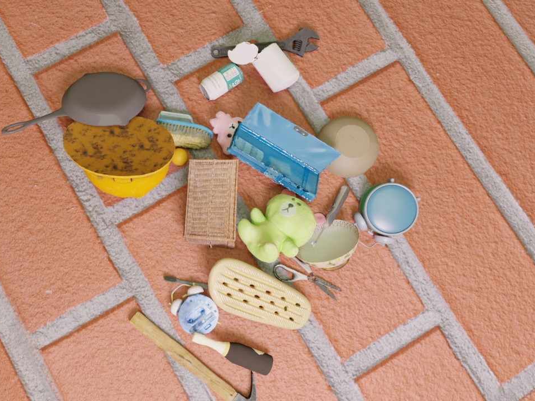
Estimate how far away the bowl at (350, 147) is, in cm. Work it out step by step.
Edges: (317, 137), (377, 137)
Real size ≈ 14.2 cm
Size in pixels = 377 − 317 = 60 px
Focal length ≈ 510 px
Distance from the camera = focal length × real size ÷ size in pixels = 510 × 14.2 ÷ 60 = 120.7 cm
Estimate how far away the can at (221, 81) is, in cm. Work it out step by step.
Edges: (202, 93), (240, 69)
Real size ≈ 11.0 cm
Size in pixels = √((240 − 202)² + (93 − 69)²) = 45 px
Distance from the camera = focal length × real size ÷ size in pixels = 510 × 11.0 ÷ 45 = 124.7 cm
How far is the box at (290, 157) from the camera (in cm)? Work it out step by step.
Edges: (236, 127), (319, 179)
Real size ≈ 21.7 cm
Size in pixels = √((319 − 236)² + (179 − 127)²) = 98 px
Distance from the camera = focal length × real size ÷ size in pixels = 510 × 21.7 ÷ 98 = 112.9 cm
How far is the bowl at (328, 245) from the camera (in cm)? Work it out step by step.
Edges: (349, 222), (314, 267)
Real size ≈ 12.9 cm
Size in pixels = √((349 − 314)² + (267 − 222)²) = 57 px
Distance from the camera = focal length × real size ÷ size in pixels = 510 × 12.9 ÷ 57 = 115.4 cm
